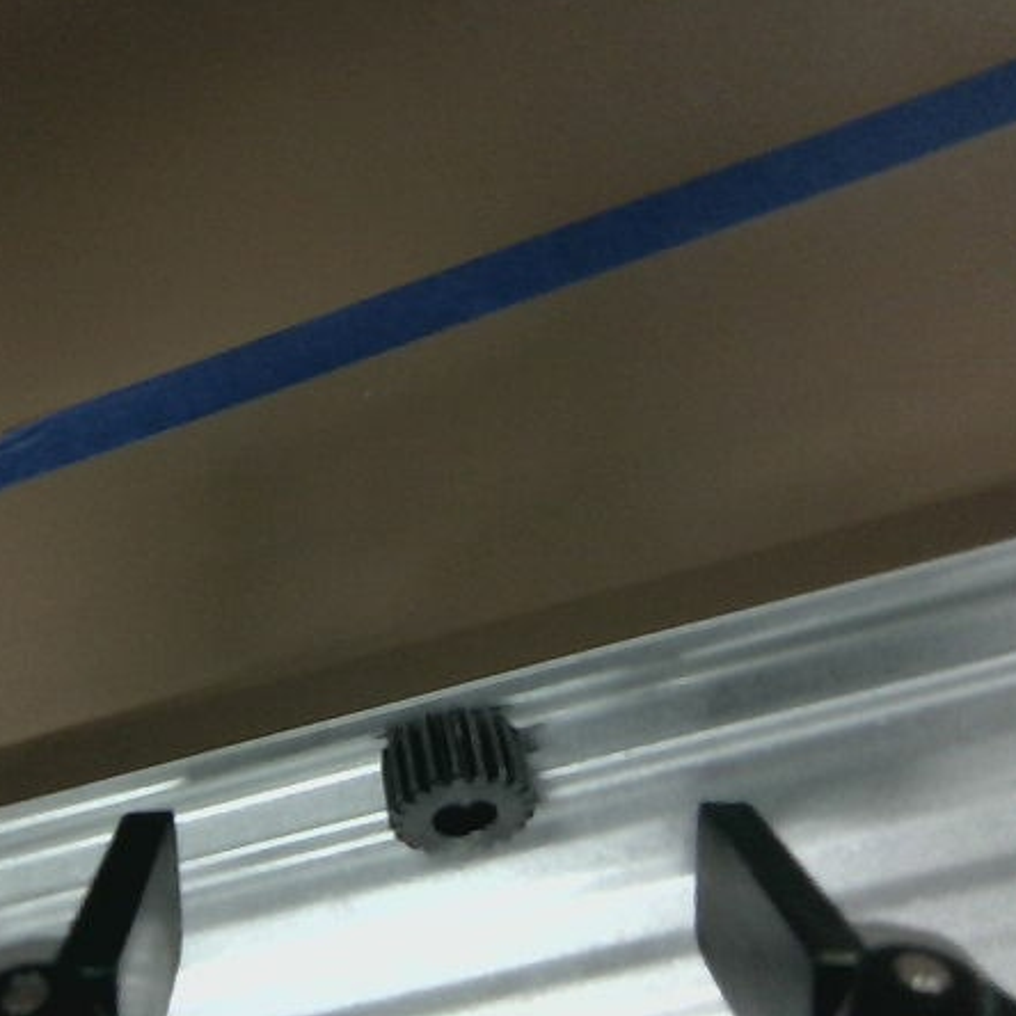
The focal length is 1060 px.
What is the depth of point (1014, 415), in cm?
16.4
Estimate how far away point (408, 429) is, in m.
0.179
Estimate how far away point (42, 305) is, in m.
0.194
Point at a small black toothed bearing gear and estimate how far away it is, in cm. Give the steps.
Position in the image: (454, 765)
Edge pixels: (384, 790), (526, 766)
Span in the image = √((526 - 384)² + (790 - 766)²) = 144 px
Real span ≈ 2.1 cm
Distance from the camera = focal length × real span / span in the image = 1060 × 2.1 / 144 = 15.5 cm
